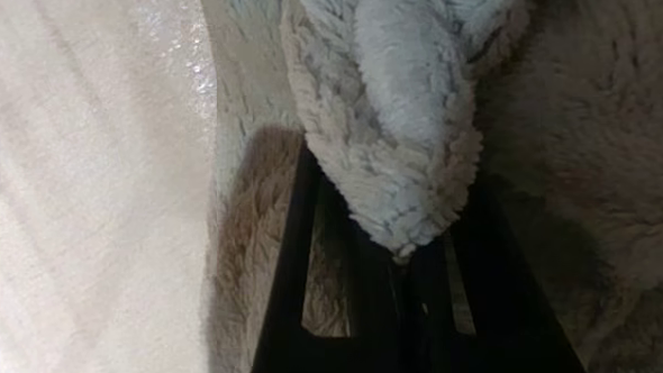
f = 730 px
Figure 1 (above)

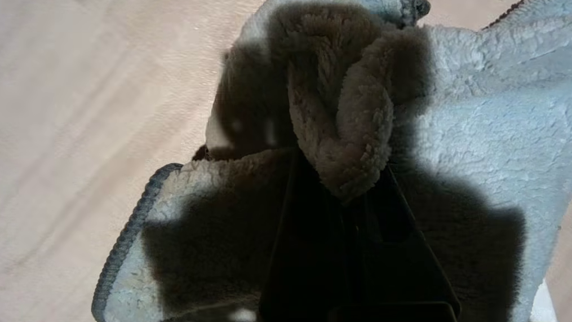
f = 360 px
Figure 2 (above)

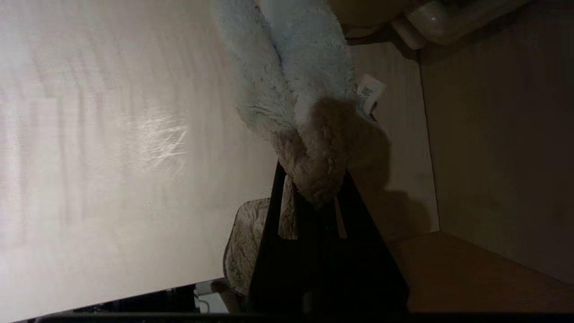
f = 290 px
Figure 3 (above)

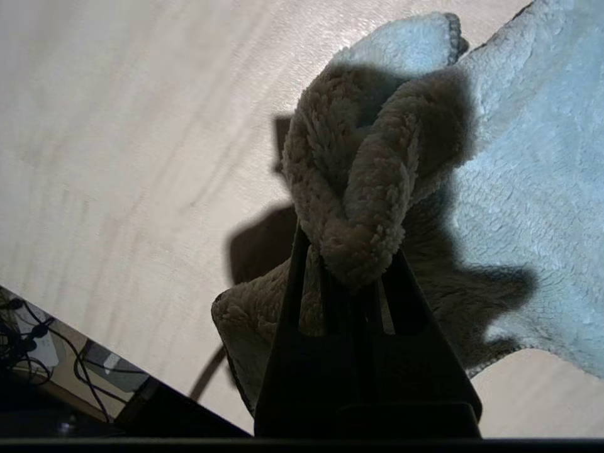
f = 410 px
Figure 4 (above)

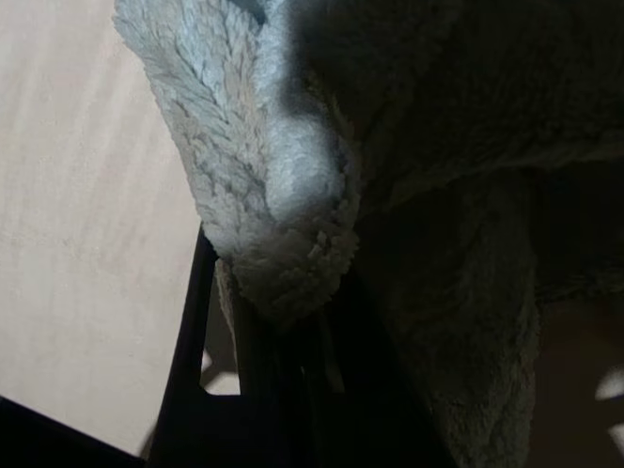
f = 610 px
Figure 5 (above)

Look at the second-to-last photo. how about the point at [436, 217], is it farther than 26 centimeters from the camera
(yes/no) no
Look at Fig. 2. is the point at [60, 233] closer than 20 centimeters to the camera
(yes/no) yes
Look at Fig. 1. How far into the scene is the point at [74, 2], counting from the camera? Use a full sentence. The camera is separated from the point at [74, 2] by 15.0 centimeters.
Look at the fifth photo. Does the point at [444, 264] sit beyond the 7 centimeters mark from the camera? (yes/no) yes
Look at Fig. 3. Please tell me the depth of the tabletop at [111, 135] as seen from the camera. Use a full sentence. The distance between the lens and the tabletop at [111, 135] is 28.7 centimeters.
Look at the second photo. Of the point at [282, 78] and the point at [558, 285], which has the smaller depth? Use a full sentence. Comparing the point at [282, 78] with the point at [558, 285], the nearer to the camera is the point at [282, 78].
